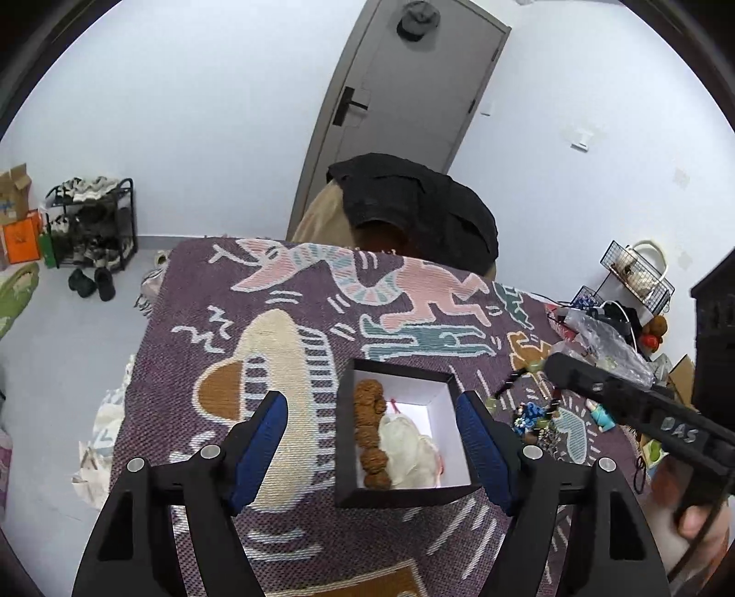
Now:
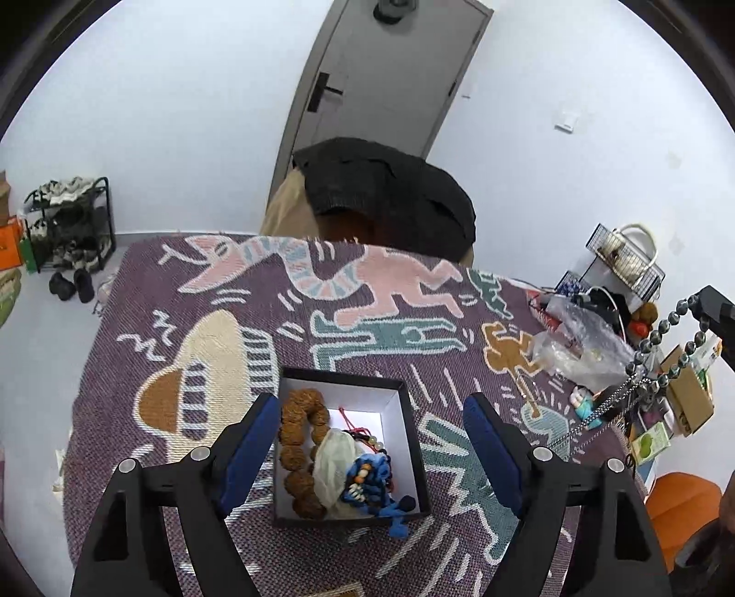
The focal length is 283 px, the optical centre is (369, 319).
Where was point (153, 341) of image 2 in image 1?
[210, 334]
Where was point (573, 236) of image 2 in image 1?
[589, 252]
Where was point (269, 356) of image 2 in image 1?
[325, 353]
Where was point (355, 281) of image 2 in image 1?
[395, 289]
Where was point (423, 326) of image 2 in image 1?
[457, 332]
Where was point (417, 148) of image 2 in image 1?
[439, 164]
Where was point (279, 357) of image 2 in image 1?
[335, 354]
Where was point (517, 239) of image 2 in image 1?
[534, 255]
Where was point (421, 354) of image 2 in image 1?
[457, 356]
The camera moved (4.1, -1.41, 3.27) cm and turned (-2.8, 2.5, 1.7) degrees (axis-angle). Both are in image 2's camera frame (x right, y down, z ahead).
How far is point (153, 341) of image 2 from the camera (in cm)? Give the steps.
Same point in image 1: (210, 334)
Lens distortion: too large to triangulate
Depth ≈ 22.6 cm
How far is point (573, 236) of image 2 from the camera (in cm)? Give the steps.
Same point in image 1: (589, 252)
Lens distortion: too large to triangulate
Depth ≈ 81.2 cm
